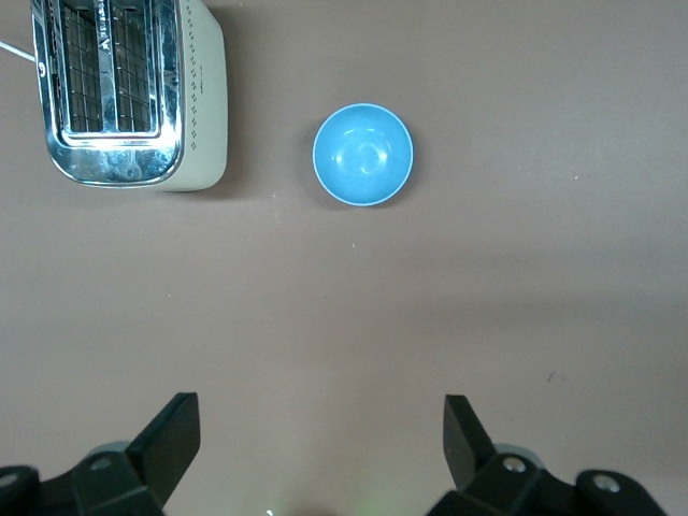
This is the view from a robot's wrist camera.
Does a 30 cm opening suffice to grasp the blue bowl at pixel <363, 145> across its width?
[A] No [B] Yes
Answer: [B]
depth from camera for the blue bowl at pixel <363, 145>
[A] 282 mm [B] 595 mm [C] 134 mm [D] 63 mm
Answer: [B]
